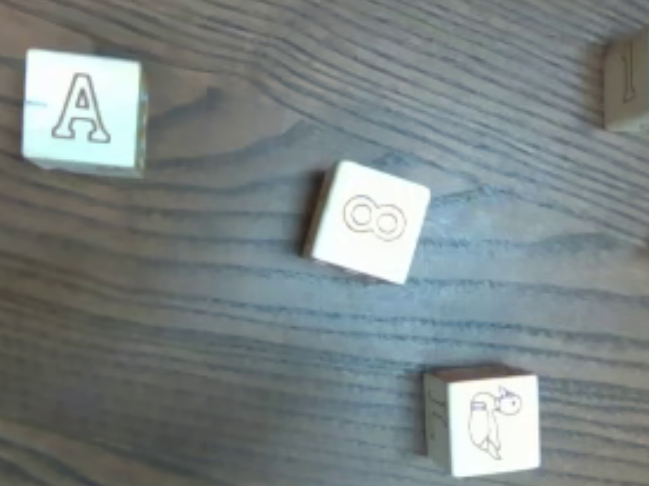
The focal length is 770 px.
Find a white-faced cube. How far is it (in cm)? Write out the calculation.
Location: (83, 90)
Opposite edges: (23, 109), (143, 117)
Size in the image = sqrt((143 - 23)**2 + (117 - 109)**2) = 120 px
Actual size ~ 3.2 cm
Distance = focal length * actual size / size in the image = 770 * 3.2 / 120 = 20.5 cm
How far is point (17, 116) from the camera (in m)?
0.234
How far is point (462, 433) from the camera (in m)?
0.239
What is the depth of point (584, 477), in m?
0.281
